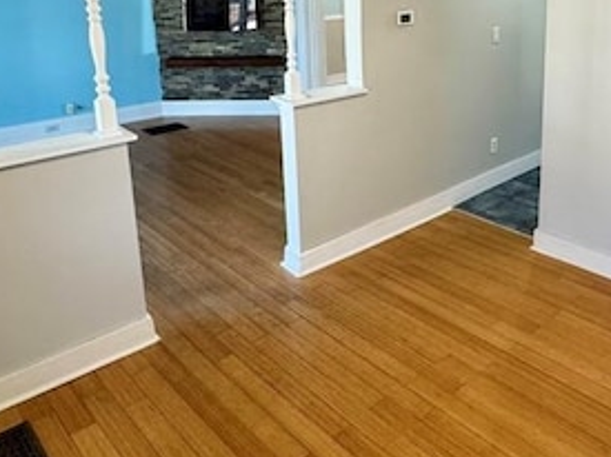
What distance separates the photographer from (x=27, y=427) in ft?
9.35

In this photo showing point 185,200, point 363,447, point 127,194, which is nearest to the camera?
point 363,447

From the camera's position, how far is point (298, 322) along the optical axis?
11.0ft

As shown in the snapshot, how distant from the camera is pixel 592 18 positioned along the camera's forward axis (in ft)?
10.0

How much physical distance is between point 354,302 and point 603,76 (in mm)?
1870

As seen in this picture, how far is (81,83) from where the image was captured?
275 inches

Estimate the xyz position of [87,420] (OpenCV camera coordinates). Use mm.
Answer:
(-835, 733, 2849)

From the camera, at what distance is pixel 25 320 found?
292cm

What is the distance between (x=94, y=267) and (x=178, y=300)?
2.34 feet

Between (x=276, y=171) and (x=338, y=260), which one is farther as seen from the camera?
(x=276, y=171)

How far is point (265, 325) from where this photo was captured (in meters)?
3.36

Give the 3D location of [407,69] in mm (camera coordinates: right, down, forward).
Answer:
(669, -1038, 3835)

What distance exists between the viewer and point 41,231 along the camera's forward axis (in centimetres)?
283

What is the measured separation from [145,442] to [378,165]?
2043mm

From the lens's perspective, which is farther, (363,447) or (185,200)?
(185,200)

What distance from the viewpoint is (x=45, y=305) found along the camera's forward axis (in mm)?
2953

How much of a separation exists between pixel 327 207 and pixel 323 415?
1404 mm

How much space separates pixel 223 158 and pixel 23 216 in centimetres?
342

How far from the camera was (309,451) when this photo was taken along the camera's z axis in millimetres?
2539

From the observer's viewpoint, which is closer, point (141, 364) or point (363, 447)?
point (363, 447)

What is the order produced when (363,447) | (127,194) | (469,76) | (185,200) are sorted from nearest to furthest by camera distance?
(363,447)
(127,194)
(469,76)
(185,200)

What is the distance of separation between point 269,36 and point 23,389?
530cm

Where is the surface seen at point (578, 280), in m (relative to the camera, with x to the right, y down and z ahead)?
(1.59, 0.30, 3.45)
